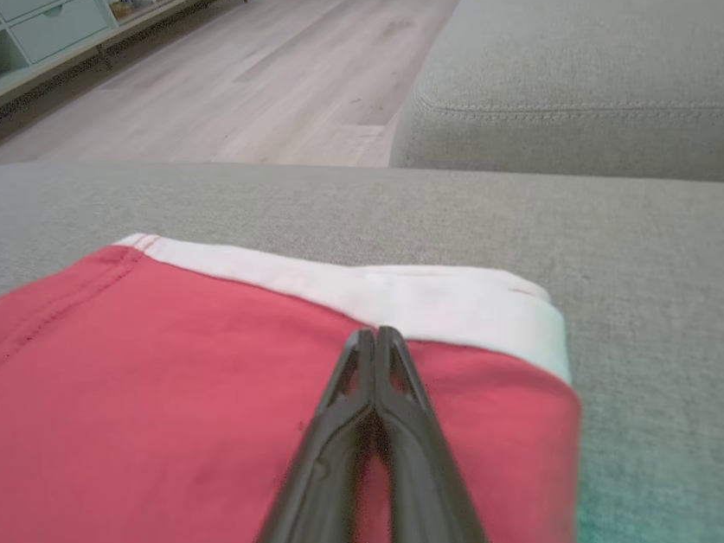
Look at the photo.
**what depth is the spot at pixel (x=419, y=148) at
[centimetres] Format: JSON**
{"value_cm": 38.4}

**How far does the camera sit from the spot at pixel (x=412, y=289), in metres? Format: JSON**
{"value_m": 0.119}

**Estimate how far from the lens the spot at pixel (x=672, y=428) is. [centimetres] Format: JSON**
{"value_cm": 9.5}

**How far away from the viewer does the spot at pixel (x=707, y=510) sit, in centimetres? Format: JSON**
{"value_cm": 8.1}

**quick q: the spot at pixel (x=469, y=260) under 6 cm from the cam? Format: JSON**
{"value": false}

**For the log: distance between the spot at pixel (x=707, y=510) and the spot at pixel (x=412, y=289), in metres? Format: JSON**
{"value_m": 0.082}

